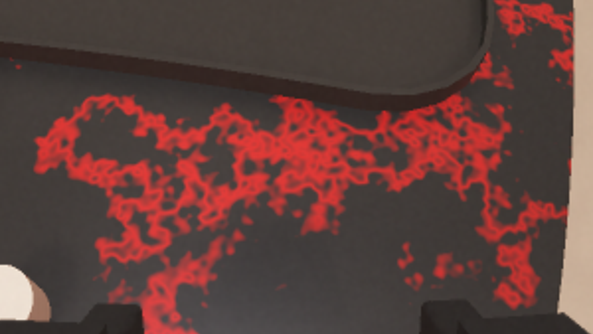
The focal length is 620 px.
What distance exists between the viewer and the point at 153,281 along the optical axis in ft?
0.589

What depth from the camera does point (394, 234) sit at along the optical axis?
191 millimetres

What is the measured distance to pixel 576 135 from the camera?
131.2cm

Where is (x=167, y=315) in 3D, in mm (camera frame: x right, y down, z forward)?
(-38, 44, 175)

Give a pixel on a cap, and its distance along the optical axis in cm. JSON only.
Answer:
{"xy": [4, 297], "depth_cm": 15.7}

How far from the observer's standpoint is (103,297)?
0.176 m

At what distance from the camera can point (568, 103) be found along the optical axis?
8.63 inches

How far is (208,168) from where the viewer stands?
0.198 m

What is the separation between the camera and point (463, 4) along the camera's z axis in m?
0.233

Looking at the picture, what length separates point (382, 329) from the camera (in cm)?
17.8

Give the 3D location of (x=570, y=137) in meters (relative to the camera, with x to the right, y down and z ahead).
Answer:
(0.101, -0.011, 0.212)
